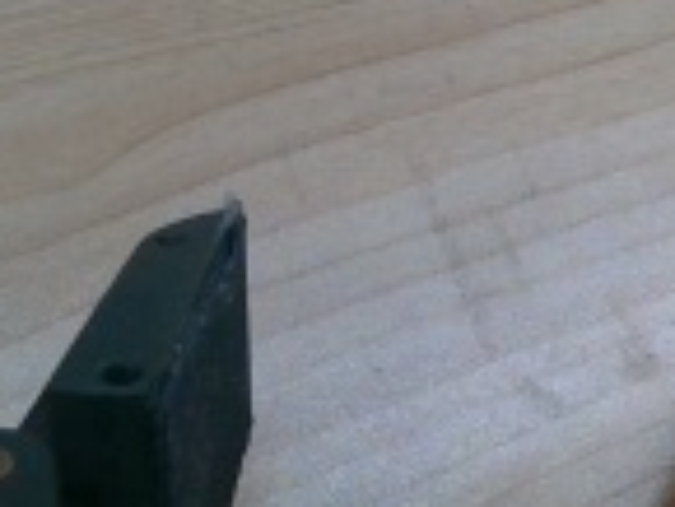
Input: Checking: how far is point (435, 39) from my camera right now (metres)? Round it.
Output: It's 0.17 metres away.
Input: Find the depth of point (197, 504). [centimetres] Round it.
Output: 8 centimetres from the camera.
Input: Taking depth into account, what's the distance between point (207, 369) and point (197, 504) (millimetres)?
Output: ~11 millimetres
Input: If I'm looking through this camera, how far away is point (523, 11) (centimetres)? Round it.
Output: Point (523, 11) sits about 17 centimetres away.
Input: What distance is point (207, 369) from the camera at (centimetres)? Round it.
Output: Approximately 9 centimetres.
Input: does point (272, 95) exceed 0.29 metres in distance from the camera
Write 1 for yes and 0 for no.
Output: 0
